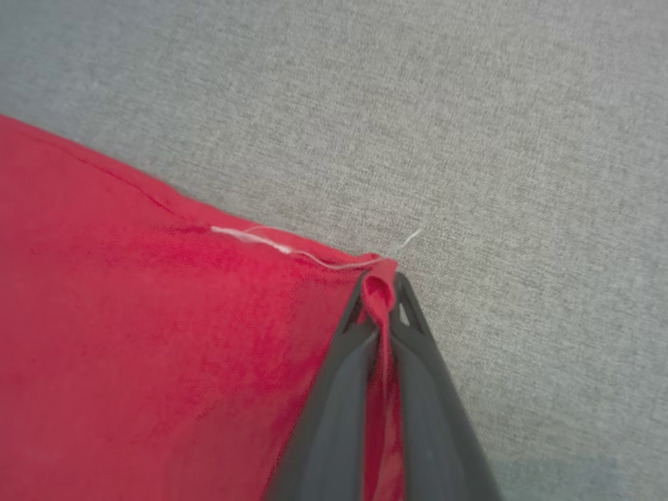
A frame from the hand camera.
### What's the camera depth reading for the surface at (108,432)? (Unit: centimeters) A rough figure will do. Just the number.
11

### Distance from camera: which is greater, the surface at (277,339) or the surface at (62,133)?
surface at (62,133)

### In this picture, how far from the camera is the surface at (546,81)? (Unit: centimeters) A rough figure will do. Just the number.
13

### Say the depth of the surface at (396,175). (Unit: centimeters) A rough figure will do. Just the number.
12

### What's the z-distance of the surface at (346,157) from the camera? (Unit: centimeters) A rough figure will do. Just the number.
13

